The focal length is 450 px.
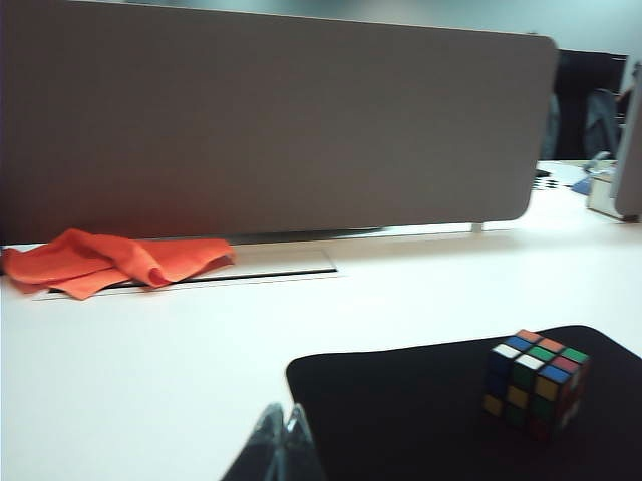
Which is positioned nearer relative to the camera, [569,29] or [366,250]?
[366,250]

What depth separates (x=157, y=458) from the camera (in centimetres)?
32.9

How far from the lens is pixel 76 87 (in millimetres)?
597

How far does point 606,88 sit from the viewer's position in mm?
2056

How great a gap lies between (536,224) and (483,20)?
6.506 ft

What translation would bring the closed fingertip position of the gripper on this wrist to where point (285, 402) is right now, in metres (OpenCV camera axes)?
(-0.029, 0.100, 0.297)

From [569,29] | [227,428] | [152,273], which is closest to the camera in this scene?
[227,428]

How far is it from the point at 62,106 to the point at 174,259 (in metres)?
0.245

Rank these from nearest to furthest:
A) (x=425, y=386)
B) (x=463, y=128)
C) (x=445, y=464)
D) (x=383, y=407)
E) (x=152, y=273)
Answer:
(x=445, y=464) < (x=383, y=407) < (x=425, y=386) < (x=152, y=273) < (x=463, y=128)

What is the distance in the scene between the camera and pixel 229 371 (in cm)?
42.8

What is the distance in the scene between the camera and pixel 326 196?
2.449 ft

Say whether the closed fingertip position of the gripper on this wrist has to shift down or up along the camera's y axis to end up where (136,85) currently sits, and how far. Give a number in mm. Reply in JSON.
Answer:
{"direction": "up", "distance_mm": 248}

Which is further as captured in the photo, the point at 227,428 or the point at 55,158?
the point at 55,158

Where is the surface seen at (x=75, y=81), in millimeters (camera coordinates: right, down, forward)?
(-329, -208, 594)

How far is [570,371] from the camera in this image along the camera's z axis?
34.6cm

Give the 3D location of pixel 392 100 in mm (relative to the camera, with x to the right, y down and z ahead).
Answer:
(99, -221, 714)

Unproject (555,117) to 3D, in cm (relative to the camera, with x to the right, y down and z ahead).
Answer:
(98.6, -54.3, 200.2)

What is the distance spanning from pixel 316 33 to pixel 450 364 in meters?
0.483

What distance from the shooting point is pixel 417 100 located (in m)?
0.725

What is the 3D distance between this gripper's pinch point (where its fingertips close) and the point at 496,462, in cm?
29.9

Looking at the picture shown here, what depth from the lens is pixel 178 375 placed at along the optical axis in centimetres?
42.1

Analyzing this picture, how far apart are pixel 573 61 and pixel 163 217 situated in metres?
1.987

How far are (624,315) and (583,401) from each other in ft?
0.728

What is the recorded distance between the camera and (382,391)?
406 mm

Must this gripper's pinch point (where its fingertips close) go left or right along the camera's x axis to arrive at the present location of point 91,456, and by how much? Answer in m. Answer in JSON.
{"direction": "left", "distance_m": 0.162}

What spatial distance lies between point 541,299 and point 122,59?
0.632 metres

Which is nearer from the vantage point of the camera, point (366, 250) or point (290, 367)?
point (290, 367)
